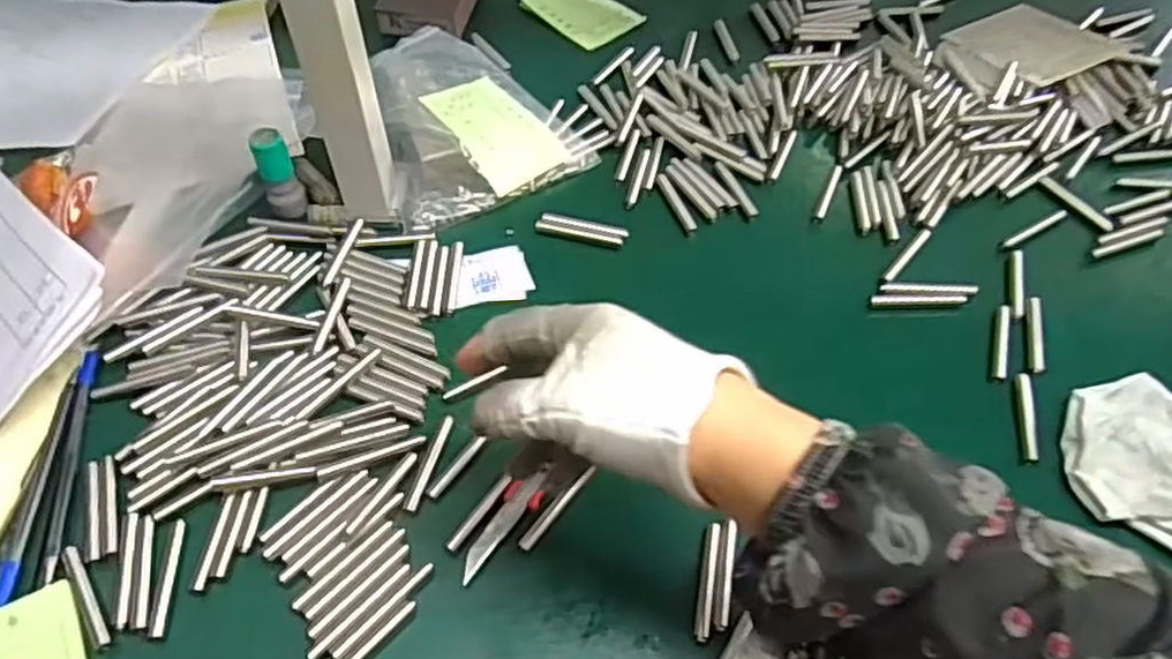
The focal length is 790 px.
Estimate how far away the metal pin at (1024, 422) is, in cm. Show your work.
Edges: (1022, 372), (1030, 462)
True span: about 4.9 cm
Span in the image = sqrt((1030 - 1022)^2 + (462 - 372)^2) = 90 px
Depth = focal length * true span / span in the image = 790 * 4.9 / 90 = 43.0 cm
